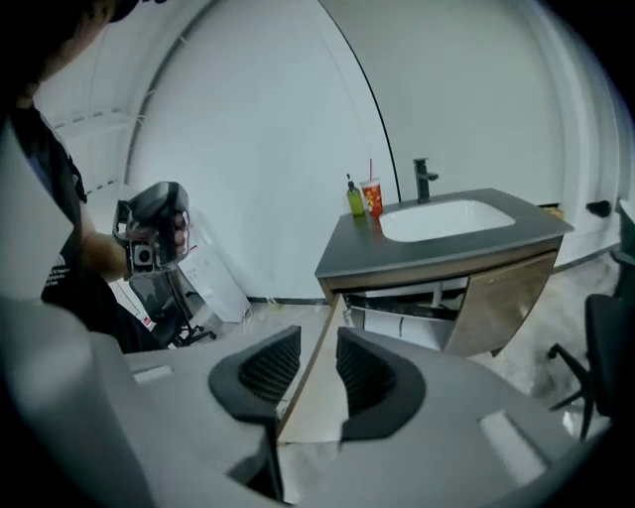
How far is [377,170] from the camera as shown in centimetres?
63.3

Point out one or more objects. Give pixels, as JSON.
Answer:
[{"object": "tan door", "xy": [315, 397]}]

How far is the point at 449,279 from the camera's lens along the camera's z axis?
0.267 metres

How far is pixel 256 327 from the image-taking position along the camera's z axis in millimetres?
1287

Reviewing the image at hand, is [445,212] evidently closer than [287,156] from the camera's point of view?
Yes

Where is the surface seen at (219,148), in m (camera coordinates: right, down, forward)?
(-0.671, -0.701, 0.761)

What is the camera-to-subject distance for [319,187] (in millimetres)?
756

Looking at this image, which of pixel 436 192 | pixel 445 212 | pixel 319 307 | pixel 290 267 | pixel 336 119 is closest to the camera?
pixel 445 212

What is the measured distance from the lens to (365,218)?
0.591 metres

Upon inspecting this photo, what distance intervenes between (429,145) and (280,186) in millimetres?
854

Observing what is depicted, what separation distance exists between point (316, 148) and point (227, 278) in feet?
4.611

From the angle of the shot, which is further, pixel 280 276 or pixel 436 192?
pixel 280 276

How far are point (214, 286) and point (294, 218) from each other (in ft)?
3.425

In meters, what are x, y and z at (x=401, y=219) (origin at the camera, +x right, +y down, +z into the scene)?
(0.305, -0.128, 0.520)

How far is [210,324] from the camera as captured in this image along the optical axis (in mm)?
1485

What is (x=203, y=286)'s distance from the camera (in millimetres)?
1179

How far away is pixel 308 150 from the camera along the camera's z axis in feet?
2.185

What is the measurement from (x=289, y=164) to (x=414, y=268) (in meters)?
0.773
